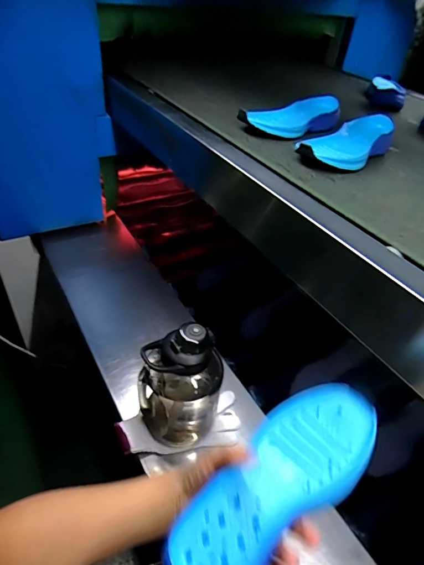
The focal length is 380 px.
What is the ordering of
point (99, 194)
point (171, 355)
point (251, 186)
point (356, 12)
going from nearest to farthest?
point (171, 355) < point (99, 194) < point (356, 12) < point (251, 186)

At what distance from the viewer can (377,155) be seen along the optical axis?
0.66 m

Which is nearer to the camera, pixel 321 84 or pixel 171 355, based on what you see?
pixel 171 355

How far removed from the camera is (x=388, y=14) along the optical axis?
118.0 centimetres

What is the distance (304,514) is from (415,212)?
0.40 meters

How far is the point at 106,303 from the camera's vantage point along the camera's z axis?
34.37 inches

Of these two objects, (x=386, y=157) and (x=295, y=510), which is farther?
(x=386, y=157)

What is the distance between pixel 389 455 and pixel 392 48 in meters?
1.26

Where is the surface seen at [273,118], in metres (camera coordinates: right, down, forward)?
(0.113, -0.305, 0.704)

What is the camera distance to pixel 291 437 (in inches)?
14.73

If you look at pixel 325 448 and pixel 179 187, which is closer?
pixel 325 448

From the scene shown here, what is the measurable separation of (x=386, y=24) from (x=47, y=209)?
3.886 feet

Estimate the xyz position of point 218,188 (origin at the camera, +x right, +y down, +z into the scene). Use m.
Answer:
(0.026, -0.378, 1.526)

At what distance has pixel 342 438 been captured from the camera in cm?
36.5

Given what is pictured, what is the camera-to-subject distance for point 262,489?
1.107 ft

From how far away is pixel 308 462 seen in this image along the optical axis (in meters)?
0.36

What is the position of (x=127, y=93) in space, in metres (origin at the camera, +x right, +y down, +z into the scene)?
(-0.178, -0.396, 0.795)

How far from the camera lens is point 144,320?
88.7 centimetres

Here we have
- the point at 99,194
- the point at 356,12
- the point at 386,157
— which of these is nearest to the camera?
the point at 386,157

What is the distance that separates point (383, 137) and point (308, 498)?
22.63 inches

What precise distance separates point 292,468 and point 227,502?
70 mm

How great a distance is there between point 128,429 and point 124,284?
15.66 inches

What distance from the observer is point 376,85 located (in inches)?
36.66
